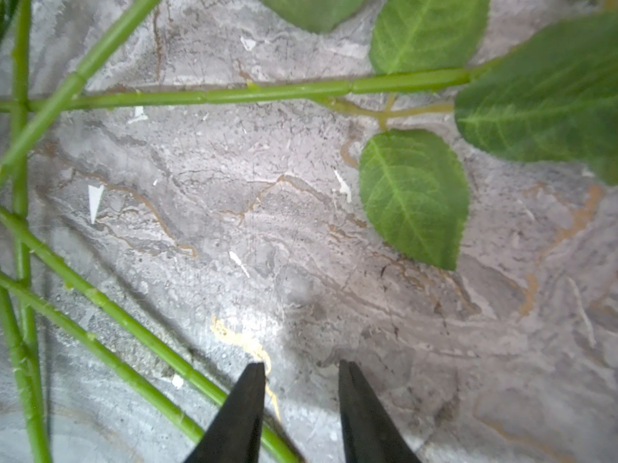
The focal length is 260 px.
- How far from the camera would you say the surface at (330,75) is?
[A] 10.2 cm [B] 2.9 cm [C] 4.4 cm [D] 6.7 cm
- [A] 10.2 cm
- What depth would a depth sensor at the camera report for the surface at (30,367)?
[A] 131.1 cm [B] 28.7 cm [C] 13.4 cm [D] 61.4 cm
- [C] 13.4 cm
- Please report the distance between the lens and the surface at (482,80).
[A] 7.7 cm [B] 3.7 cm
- [A] 7.7 cm
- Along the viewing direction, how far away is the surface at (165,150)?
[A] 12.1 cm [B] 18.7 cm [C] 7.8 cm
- [A] 12.1 cm
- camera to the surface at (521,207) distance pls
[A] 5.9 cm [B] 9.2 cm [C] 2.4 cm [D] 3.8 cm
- [B] 9.2 cm
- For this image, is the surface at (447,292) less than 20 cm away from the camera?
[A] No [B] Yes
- [B] Yes
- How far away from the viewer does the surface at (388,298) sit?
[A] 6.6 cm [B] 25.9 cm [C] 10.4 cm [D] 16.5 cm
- [C] 10.4 cm
